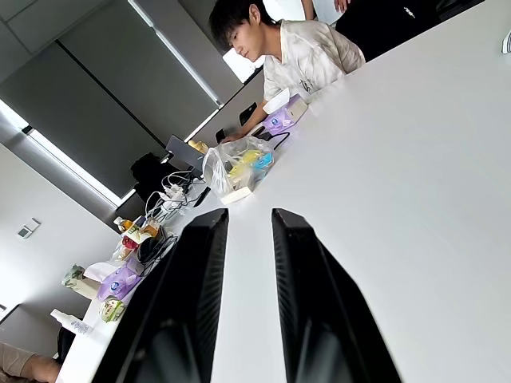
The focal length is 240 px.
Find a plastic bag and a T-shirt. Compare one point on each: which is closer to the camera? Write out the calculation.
Plastic bag: at (236, 163), depth ≈ 62.3 cm
T-shirt: at (318, 55), depth ≈ 87.3 cm
Comparison: 62.3 < 87.3
Answer: plastic bag
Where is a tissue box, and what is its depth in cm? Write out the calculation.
Location: (286, 116)
Edges: (267, 130), (304, 101)
Apparent size = √((304 - 267)² + (130 - 101)²) = 47 px
Actual size ≈ 15.0 cm
Depth = focal length × actual size / apparent size = 240 × 15.0 / 47 = 76.6 cm
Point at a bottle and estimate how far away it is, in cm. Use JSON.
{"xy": [124, 223], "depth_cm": 91.8}
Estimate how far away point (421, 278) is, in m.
0.19
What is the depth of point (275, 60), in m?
0.97
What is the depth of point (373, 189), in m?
0.30
